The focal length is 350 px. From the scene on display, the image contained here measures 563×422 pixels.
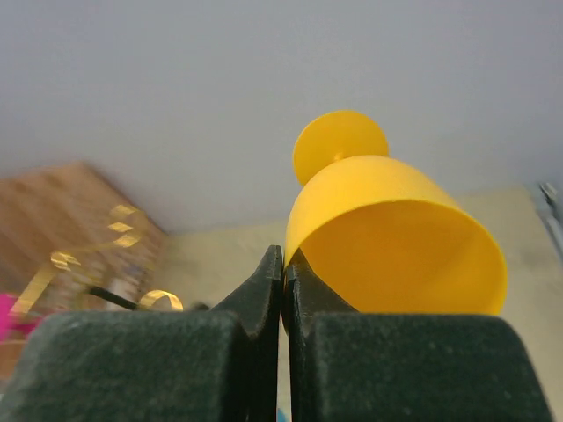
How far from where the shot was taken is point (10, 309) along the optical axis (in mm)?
442

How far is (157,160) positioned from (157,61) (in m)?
0.203

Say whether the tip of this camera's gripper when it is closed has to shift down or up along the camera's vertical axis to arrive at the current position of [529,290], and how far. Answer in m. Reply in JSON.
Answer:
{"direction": "down", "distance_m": 0.106}

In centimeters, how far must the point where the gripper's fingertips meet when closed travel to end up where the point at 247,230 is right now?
62.9

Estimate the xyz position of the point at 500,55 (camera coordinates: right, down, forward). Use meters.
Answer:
(0.276, -0.207, 0.442)

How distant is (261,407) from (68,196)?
28.90 inches

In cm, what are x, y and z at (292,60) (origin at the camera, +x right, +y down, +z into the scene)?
(0.7, -20.7, 45.8)

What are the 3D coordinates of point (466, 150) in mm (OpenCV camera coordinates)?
(305, -110, 583)

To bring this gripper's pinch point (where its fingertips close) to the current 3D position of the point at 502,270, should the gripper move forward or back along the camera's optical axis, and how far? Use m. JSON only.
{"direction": "back", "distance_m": 0.019}

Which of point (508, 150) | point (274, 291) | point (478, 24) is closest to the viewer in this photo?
point (274, 291)

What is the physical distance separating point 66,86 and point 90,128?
0.081 metres

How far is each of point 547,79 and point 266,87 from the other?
0.389 metres

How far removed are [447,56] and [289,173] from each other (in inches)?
12.33

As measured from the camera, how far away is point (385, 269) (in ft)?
0.594

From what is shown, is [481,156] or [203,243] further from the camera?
[203,243]

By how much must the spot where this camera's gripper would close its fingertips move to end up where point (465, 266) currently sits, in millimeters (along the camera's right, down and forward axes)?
(80, 7, 2)

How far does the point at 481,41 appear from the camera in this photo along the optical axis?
428 mm

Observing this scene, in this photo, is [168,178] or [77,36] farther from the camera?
[168,178]

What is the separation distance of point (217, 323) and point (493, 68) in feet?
1.800

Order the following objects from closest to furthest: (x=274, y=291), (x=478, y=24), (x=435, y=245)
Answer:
(x=274, y=291) < (x=435, y=245) < (x=478, y=24)

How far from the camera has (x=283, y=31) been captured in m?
0.426

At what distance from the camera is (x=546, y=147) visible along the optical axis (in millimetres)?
570

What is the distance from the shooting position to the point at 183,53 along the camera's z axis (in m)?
0.454

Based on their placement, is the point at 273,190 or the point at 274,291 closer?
the point at 274,291

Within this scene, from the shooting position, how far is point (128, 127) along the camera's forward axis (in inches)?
22.12

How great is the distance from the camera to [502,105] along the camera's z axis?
505mm

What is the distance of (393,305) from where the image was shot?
173 millimetres
